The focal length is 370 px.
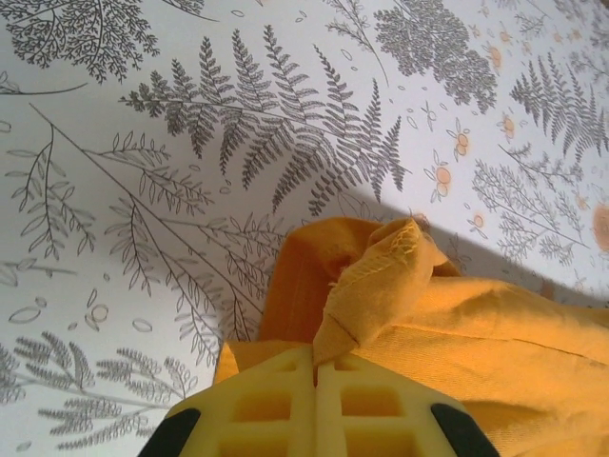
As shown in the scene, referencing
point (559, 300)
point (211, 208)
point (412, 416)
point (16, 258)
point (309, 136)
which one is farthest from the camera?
point (559, 300)

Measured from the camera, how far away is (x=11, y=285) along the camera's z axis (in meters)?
0.132

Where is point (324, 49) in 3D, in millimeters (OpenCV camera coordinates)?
(9, -105, 215)

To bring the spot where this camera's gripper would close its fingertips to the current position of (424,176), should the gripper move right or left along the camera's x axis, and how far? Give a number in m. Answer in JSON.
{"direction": "right", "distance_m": 0.074}

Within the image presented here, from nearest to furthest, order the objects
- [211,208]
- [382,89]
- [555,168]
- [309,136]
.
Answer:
[211,208], [309,136], [382,89], [555,168]

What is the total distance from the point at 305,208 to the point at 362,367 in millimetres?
123

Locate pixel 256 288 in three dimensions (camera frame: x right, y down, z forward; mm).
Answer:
(-24, 28, 175)

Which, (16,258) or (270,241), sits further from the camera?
(270,241)

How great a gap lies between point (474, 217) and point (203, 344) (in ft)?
0.645

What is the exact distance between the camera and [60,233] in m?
0.141

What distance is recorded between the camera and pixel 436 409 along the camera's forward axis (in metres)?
0.062

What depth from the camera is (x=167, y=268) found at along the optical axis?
15.8 centimetres

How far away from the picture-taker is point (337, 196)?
0.672 ft

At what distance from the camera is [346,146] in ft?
0.699

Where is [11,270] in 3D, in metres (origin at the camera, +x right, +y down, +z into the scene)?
(-0.107, 0.015, 0.133)

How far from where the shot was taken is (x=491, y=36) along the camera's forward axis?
0.300 metres

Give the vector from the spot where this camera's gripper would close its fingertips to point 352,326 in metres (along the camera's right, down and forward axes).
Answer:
(0.010, -0.008, 0.006)

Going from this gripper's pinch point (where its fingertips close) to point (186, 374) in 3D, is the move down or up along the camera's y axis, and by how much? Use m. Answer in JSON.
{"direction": "down", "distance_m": 0.027}

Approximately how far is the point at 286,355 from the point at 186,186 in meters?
0.107

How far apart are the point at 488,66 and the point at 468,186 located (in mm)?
109

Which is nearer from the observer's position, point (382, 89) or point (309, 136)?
point (309, 136)

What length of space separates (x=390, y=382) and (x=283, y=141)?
0.146m

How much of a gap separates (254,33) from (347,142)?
76 millimetres

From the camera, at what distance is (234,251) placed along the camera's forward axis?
17.3 cm

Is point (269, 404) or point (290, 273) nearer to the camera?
point (269, 404)

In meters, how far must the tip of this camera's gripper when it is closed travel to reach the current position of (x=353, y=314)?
0.017

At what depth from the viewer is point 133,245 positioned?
0.153 m
